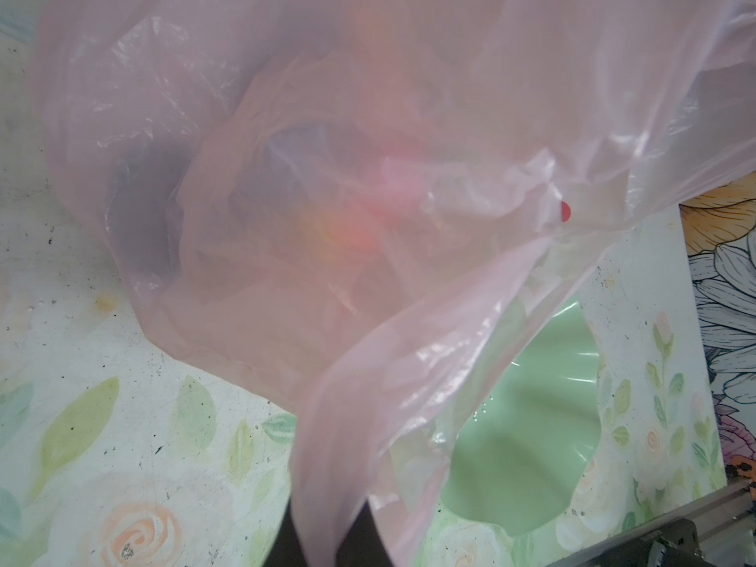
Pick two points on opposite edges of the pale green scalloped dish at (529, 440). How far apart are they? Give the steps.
Real size ≈ 19.5 cm
Edge pixels: (488, 522), (586, 323)
Size in the image = √((586 - 488)² + (522 - 323)²) = 222 px
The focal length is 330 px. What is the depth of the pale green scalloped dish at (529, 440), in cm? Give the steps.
Distance from the camera = focal length · real size / size in the image = 330 · 19.5 / 222 = 29.0 cm
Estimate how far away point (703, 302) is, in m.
0.598
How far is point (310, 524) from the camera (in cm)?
6.5
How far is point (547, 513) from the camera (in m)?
0.262
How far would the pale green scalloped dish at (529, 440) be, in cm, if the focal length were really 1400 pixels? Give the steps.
Distance from the camera = focal length · real size / size in the image = 1400 · 19.5 / 222 = 123.0 cm
